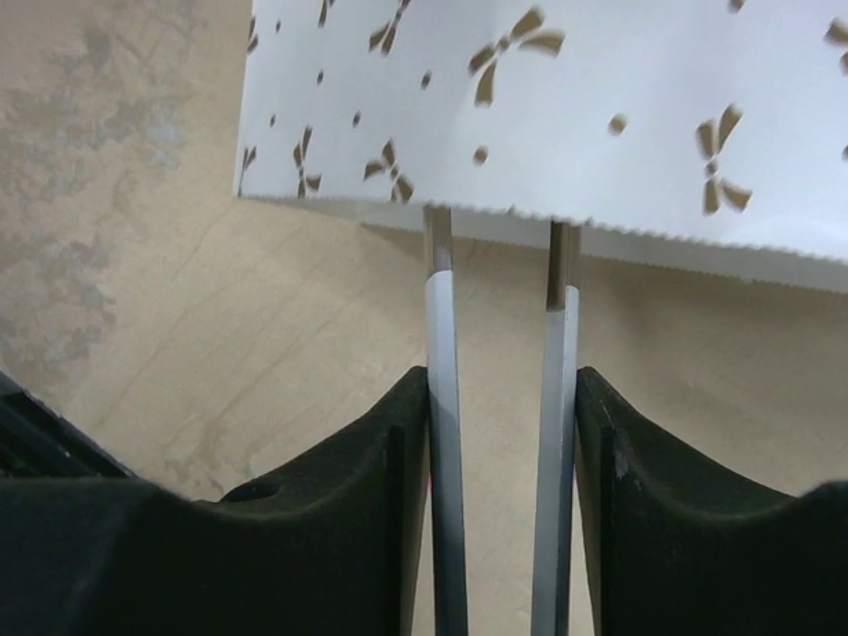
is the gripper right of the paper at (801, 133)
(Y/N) N
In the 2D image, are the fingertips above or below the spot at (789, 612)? above
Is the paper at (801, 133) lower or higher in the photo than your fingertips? higher
